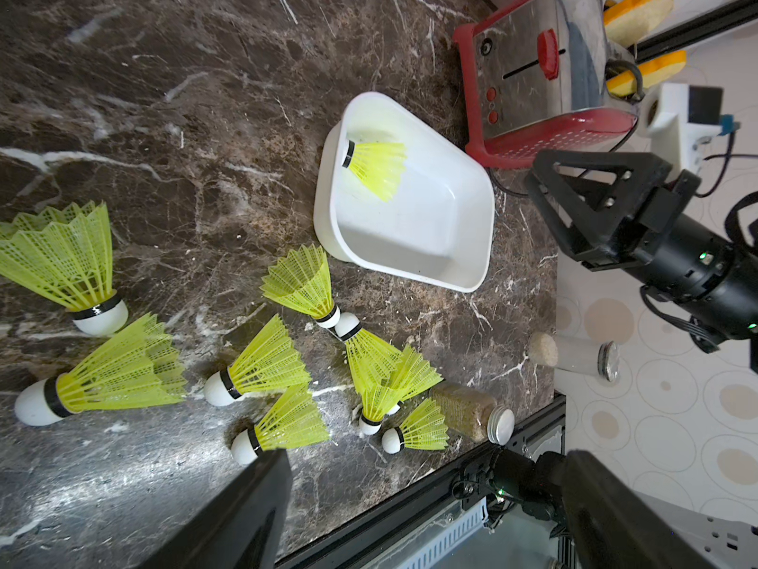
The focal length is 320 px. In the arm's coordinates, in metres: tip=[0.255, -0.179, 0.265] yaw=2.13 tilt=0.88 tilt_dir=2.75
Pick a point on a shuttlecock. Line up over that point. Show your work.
Shuttlecock: pixel (128, 376)
Going straight down, the gripper lands at: (220, 344)
Gap right in the image: about -0.060 m
Gap up in the image: about -0.004 m
Image right, in the arm's axes = (cos(yaw), sin(yaw)) = (cos(2.13), sin(2.13)) = (-0.531, 0.848)
Image up, in the arm's axes = (-sin(yaw), cos(yaw)) = (-0.848, -0.531)
Move = gap right * image right + gap up * image up = -0.060 * (-0.531, 0.848) + (-0.004) * (-0.848, -0.531) = (0.035, -0.049) m
Goal = tip + move = (0.255, -0.179) + (0.035, -0.049) = (0.290, -0.228) m
Length of the move = sqrt(0.035^2 + (-0.049)^2) = 0.060 m
Lined up before the move (within 0.02 m)? 0.060 >= 0.02, so no
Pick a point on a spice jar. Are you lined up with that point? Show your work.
Spice jar: pixel (482, 419)
Going straight down, the gripper lands at: (220, 344)
Gap right in the image: about 0.267 m
Gap up in the image: about -0.113 m
Image right, in the arm's axes = (cos(yaw), sin(yaw)) = (cos(2.13), sin(2.13)) = (-0.531, 0.848)
Image up, in the arm's axes = (-sin(yaw), cos(yaw)) = (-0.848, -0.531)
Move = gap right * image right + gap up * image up = 0.267 * (-0.531, 0.848) + (-0.113) * (-0.848, -0.531) = (-0.046, 0.286) m
Goal = tip + move = (0.255, -0.179) + (-0.046, 0.286) = (0.209, 0.107) m
Length of the move = sqrt((-0.046)^2 + 0.286^2) = 0.290 m
Lined up (within 0.02 m)? 0.290 >= 0.02, so no
